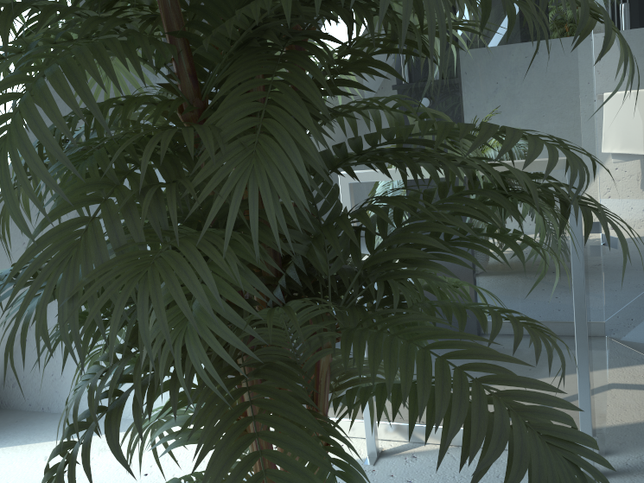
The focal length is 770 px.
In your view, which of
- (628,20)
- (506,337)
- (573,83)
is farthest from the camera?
(628,20)

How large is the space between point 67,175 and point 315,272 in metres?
0.38

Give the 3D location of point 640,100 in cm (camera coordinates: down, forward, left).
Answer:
(-48, 266, -109)

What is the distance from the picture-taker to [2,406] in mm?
2990

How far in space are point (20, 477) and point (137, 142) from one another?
1.93 metres

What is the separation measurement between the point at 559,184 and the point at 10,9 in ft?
2.35

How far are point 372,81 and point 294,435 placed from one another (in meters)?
1.45

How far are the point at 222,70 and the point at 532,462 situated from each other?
58 centimetres

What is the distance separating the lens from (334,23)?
218cm

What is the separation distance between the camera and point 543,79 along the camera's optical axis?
202 centimetres

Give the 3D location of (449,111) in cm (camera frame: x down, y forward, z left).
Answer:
(-36, 212, -35)

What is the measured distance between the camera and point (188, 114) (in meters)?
0.95

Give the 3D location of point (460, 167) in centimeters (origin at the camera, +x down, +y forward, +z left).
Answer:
(-11, 111, -20)

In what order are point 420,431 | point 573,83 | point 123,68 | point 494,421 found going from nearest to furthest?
point 494,421 < point 123,68 < point 573,83 < point 420,431

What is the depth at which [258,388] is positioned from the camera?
0.97m

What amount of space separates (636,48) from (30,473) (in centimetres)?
245

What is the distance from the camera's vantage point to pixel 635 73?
267 cm

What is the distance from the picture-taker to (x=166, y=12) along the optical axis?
93cm

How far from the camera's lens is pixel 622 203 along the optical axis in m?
2.86

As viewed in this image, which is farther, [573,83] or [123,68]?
[573,83]

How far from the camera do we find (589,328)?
2.12m

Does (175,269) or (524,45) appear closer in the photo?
(175,269)

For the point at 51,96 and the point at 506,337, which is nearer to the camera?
the point at 51,96
